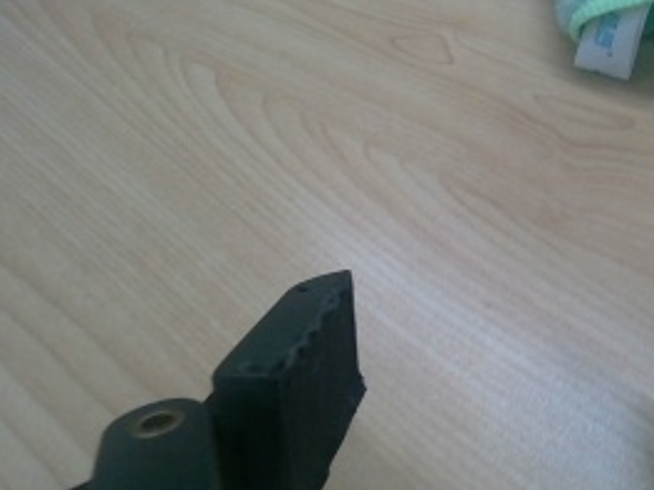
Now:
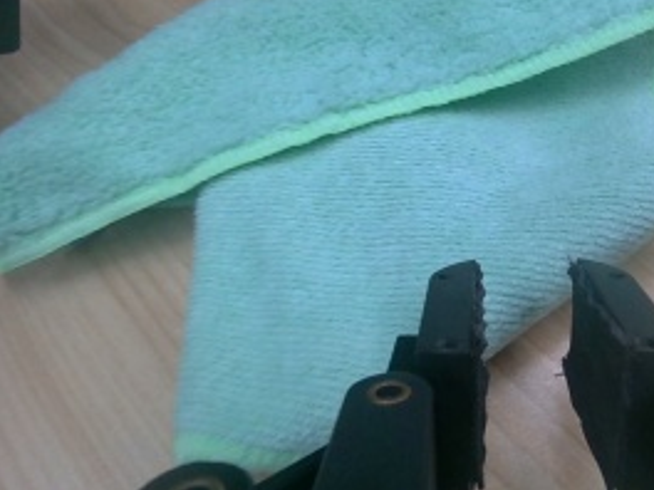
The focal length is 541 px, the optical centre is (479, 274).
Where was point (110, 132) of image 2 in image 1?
out of view
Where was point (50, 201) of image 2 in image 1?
out of view
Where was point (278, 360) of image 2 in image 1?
out of view
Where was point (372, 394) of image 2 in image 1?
on the gripper
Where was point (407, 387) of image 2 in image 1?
on the gripper
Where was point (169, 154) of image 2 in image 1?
out of view
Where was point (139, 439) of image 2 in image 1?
out of view
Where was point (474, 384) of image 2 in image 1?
on the gripper
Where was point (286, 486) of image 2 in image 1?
on the gripper
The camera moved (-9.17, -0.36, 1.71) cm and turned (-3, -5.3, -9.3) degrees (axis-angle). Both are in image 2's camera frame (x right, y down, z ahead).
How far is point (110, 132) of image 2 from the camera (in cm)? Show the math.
Same point in image 1: out of view, so can't triangulate
Depth ≈ 17.1 cm
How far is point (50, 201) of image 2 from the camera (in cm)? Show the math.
Same point in image 1: out of view, so can't triangulate
Depth ≈ 16.7 cm
